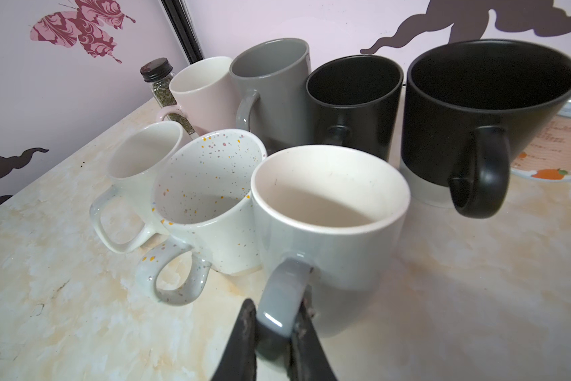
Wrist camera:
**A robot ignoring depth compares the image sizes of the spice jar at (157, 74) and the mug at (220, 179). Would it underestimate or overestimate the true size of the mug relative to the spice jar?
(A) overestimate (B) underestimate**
A

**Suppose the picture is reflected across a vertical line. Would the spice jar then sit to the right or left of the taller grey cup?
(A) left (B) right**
B

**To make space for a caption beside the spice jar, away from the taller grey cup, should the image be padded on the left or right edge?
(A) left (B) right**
A

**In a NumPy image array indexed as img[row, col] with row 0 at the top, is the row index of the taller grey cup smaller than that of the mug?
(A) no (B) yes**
B

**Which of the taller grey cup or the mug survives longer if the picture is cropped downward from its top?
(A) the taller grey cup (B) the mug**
B

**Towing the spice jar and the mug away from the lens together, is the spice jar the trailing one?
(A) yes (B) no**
B

